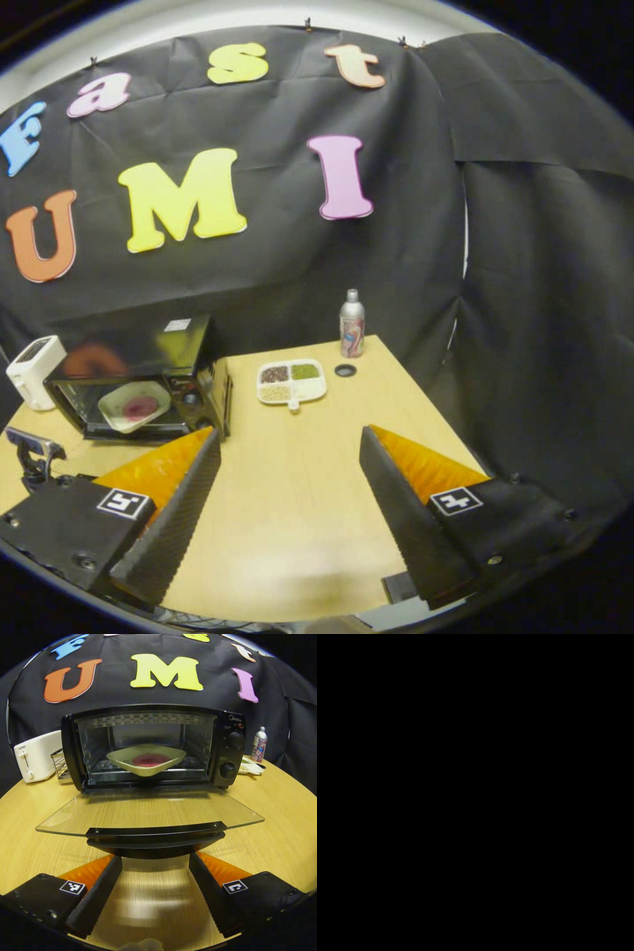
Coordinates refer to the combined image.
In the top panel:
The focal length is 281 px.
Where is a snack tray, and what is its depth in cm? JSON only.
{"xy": [291, 384], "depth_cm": 64.3}
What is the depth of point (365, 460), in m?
0.128
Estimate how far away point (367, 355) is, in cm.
73.9
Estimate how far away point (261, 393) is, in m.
0.621
